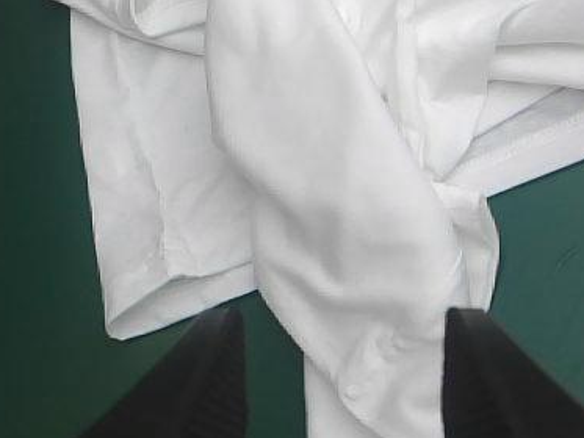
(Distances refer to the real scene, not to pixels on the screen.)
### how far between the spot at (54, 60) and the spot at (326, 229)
227 mm or so.

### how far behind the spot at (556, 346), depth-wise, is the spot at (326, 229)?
About 51 mm further away.

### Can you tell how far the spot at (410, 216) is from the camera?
The camera is 340 mm from the spot at (410, 216).

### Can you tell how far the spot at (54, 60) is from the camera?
The camera is 484 mm from the spot at (54, 60).

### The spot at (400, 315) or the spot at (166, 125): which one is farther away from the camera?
The spot at (166, 125) lies farther out.

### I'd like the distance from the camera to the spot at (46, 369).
The spot at (46, 369) sits about 403 mm away.

